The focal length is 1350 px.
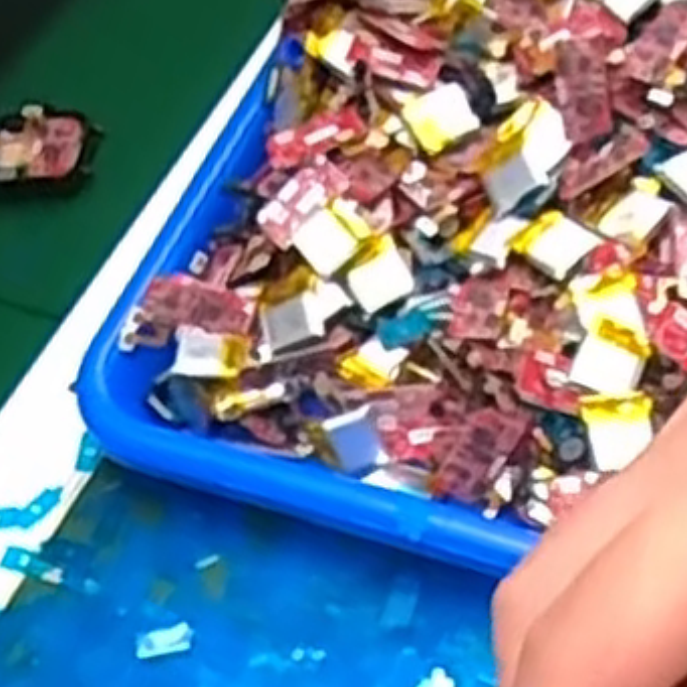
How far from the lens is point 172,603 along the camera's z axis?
39.7 centimetres

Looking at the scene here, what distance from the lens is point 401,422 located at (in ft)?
1.304

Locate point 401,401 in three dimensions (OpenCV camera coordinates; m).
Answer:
(0.017, 0.017, 0.396)

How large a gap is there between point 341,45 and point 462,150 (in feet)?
0.185

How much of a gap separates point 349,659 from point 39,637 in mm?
92

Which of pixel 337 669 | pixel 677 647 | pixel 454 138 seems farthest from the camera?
pixel 454 138

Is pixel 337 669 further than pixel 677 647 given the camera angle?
Yes

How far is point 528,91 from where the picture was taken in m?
0.425

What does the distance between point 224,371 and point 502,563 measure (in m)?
0.100

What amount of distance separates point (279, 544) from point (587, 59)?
0.171m

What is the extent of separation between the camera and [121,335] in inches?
16.41

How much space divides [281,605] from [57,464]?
90 millimetres

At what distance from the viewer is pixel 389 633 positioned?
0.380 meters

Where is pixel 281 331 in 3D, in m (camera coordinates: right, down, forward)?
(-0.019, -0.004, 0.414)

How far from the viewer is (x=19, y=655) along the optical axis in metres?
0.393

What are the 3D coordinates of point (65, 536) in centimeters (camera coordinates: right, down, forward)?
(-8.4, 5.9, 41.4)

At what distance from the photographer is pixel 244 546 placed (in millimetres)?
406

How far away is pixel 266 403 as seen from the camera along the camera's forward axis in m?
0.406

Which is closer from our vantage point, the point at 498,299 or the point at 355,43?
the point at 498,299

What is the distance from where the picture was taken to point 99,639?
1.289ft

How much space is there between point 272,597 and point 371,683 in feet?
0.138

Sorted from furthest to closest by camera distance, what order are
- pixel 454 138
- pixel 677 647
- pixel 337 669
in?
pixel 454 138 > pixel 337 669 > pixel 677 647
